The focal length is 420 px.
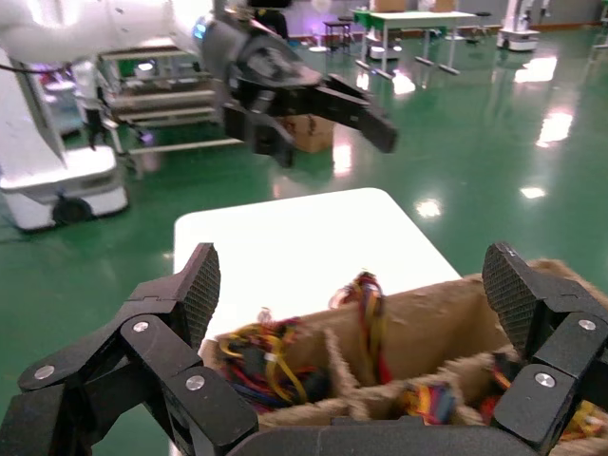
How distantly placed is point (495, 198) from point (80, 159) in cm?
215.2

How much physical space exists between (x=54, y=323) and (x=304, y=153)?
1756 millimetres

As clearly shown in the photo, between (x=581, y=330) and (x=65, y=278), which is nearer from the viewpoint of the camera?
(x=581, y=330)

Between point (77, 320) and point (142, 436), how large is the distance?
643mm

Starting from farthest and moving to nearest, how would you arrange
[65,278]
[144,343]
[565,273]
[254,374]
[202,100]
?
[202,100] → [65,278] → [565,273] → [254,374] → [144,343]

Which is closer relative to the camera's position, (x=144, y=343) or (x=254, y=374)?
(x=144, y=343)

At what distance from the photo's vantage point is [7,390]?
4.303 feet

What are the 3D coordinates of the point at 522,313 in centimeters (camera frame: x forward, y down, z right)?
(11.6, 2.5, 6.3)

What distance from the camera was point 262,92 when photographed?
378 mm

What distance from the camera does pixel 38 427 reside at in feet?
0.245

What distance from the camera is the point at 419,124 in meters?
3.087

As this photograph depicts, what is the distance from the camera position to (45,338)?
58.31 inches

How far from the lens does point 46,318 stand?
1.561 meters

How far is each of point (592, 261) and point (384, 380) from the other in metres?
1.758

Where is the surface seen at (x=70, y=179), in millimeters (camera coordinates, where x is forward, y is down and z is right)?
(1951, -225, -1072)

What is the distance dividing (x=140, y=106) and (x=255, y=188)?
91.9 cm

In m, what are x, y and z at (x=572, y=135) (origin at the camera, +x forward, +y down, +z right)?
(2.859, -0.663, 1.918)

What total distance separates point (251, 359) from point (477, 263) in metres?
1.633

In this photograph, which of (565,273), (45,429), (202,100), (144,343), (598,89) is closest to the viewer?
(45,429)

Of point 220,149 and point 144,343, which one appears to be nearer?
point 144,343

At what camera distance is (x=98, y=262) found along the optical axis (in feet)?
6.021

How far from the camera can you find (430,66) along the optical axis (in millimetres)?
4444

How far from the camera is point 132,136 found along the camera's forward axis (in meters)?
3.020
